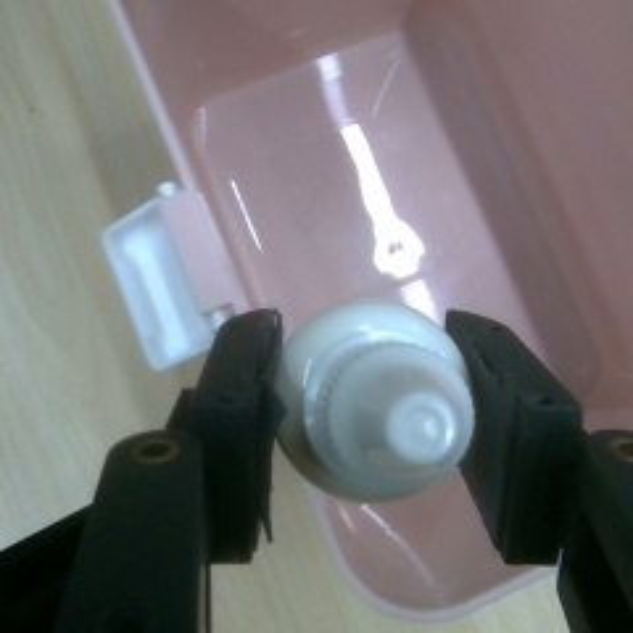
Prompt: If the photo were rotated 90 degrees clockwise, which would be further right: the white bottle @ [375, 396] or the latch?
Response: The latch.

Prompt: Where, right or left, would the latch be in a left-right mirrored copy of the picture?
Response: Right.

Prompt: If I add a logo on one half, which half makes it overlap the latch, right or left?
Response: Left.

